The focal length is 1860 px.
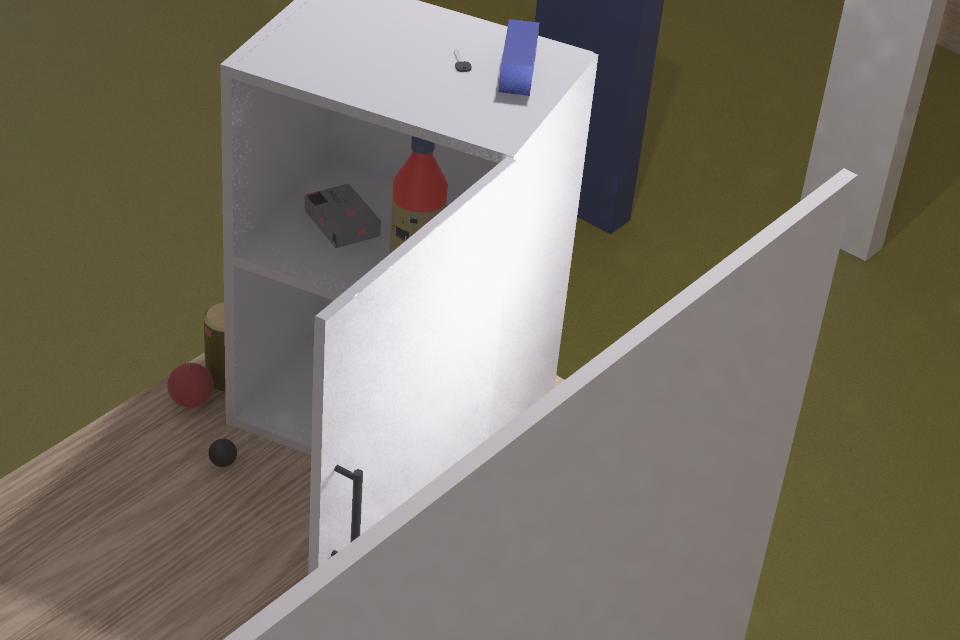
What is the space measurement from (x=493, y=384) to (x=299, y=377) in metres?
0.441

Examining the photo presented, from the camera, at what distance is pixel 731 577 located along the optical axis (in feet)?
8.614

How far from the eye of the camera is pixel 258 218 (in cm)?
250.6

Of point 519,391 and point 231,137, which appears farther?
point 519,391

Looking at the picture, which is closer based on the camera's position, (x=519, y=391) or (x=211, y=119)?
(x=519, y=391)

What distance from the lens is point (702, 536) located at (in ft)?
8.028

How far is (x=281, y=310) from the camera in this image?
8.802 feet

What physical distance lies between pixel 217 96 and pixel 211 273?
2.514 feet

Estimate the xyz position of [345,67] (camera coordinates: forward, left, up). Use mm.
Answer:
(2309, 167, 314)

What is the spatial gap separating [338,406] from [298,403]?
26.46 inches

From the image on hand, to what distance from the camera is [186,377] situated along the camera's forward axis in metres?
2.649

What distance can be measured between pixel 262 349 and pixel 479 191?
65.3cm

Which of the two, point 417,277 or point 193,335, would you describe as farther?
point 193,335

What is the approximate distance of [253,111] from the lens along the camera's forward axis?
2.386m

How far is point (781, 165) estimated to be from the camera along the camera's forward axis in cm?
485.7

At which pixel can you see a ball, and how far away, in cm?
(222, 452), 257.0 cm

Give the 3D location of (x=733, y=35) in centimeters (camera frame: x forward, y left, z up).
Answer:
(536.9, -73.2, 82.2)

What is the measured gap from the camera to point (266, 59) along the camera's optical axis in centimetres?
231.0
